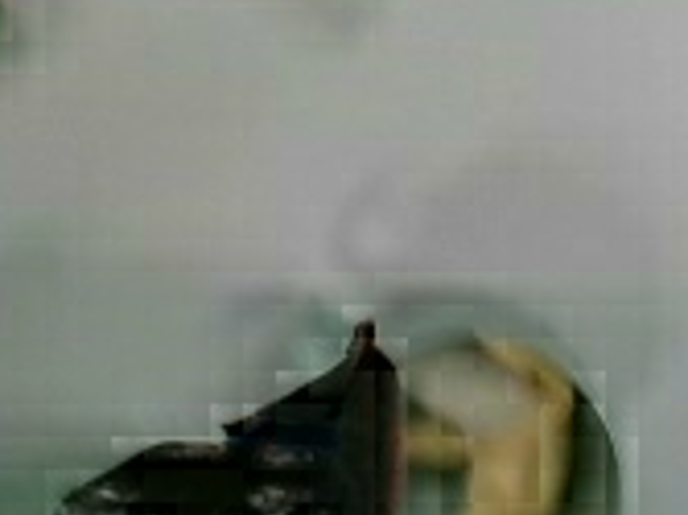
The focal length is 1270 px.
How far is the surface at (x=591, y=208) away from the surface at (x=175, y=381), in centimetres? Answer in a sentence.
That's roughly 18.9 cm.

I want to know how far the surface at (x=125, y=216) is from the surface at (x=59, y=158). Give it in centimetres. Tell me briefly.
About 3.6 cm.

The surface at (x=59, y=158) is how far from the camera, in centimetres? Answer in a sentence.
That's 54.1 cm.

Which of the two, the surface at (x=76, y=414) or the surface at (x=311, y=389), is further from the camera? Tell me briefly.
Farther: the surface at (x=76, y=414)

